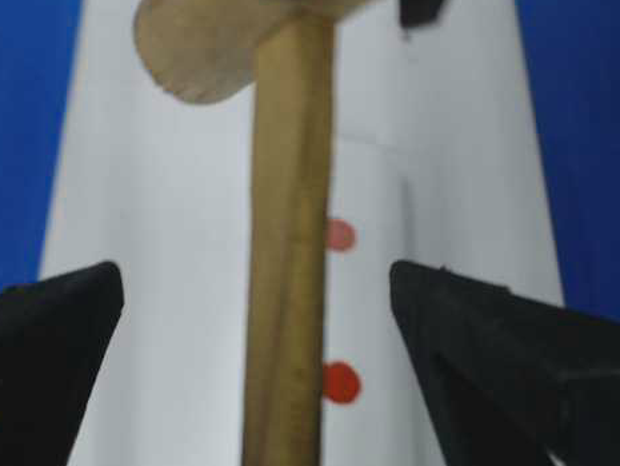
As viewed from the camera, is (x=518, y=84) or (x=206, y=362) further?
(x=518, y=84)

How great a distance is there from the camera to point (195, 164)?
0.367 meters

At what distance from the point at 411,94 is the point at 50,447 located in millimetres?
325

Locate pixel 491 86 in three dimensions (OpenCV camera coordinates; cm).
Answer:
(9.1, -7.4, 43.9)

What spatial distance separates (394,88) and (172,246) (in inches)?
5.64

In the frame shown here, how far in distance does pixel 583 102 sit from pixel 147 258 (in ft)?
0.796

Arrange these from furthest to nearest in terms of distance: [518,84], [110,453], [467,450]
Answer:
1. [518,84]
2. [110,453]
3. [467,450]

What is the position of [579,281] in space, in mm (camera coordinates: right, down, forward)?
(120, 21, 392)

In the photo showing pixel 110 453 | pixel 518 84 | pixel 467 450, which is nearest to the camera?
pixel 467 450

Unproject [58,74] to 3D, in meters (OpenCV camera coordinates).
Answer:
(-0.108, -0.068, 0.369)

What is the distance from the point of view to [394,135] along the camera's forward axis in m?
0.406

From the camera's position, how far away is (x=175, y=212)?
35.3cm

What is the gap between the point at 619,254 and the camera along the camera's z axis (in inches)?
15.94

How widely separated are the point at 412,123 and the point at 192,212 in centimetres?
12.1

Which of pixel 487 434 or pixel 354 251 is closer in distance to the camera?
pixel 487 434

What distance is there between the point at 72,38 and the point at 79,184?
0.076 m

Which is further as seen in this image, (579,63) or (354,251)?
(579,63)

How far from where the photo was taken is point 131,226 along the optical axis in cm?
34.5

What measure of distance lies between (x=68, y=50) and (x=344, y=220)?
14.4 cm

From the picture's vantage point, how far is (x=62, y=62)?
37.2 centimetres

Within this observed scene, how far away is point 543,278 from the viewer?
1.273 feet

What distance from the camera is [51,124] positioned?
0.355 meters

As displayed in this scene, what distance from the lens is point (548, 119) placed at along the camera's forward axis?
0.436m
